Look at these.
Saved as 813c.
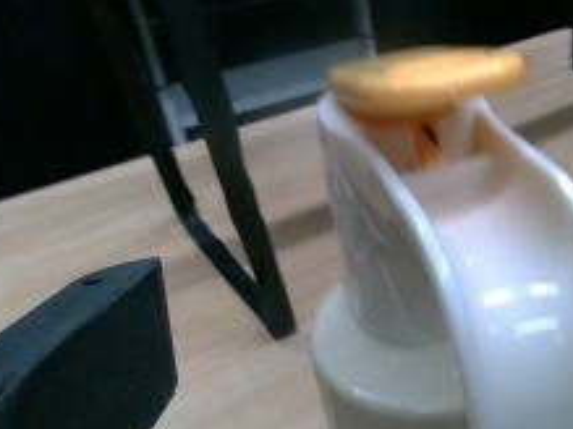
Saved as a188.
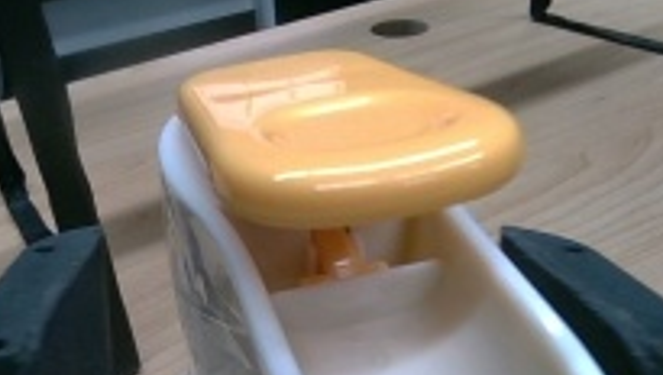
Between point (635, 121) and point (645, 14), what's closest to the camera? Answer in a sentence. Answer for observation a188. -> Point (635, 121) is nearer the lens.
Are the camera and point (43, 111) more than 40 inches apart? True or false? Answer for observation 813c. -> true
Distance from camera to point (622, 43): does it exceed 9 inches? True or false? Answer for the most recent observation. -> true
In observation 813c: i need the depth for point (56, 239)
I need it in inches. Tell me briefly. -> About 18.3 inches.
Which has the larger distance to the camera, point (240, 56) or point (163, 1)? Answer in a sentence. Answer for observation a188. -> It's point (163, 1).
